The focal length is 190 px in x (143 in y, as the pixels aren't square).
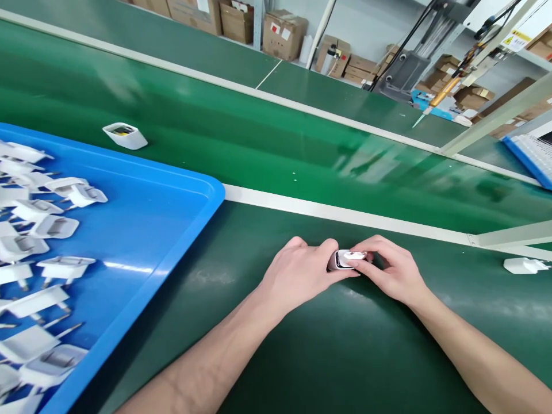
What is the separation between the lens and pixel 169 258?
258mm

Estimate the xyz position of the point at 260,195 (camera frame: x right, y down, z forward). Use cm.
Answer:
(-2.5, -2.8, 35.7)

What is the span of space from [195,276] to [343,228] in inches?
9.80

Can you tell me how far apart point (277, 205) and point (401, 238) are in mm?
272

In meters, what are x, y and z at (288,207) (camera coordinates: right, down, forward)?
(0.026, 0.000, 0.350)

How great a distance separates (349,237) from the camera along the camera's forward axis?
33.9cm

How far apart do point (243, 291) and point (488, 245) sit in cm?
56.5

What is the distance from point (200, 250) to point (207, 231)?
3.7 centimetres

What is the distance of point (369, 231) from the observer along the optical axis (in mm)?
347

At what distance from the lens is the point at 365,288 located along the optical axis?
272 millimetres

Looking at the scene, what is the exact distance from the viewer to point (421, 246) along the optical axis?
33.9 cm

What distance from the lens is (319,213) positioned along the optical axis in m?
0.351

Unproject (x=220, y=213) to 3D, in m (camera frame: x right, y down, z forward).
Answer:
(-0.086, 0.014, 0.335)

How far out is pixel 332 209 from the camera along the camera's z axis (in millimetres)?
355

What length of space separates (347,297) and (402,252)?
0.125m

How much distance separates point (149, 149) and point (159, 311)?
405mm

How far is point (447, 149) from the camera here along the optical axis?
0.538 metres

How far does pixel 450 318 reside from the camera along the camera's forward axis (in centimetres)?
20.3
